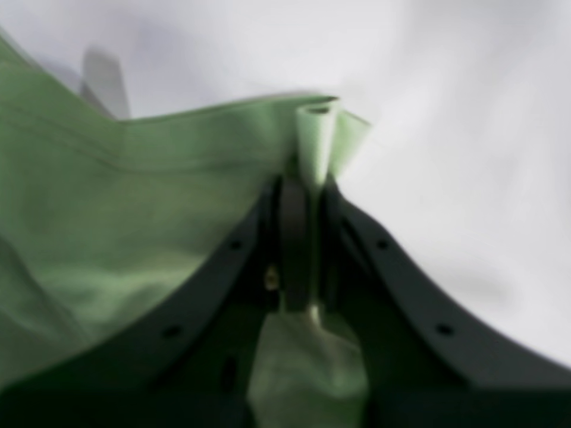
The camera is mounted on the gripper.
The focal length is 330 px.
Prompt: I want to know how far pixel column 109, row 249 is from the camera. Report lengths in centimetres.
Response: about 13.2 centimetres

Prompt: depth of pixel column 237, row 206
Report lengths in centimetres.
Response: about 12.4 centimetres

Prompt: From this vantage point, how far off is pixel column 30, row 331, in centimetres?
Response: about 14.0 centimetres

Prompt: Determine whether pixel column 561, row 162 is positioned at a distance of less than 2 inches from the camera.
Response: no

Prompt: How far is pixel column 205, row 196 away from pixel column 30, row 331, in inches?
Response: about 3.7 inches

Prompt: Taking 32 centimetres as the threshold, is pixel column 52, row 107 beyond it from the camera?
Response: no

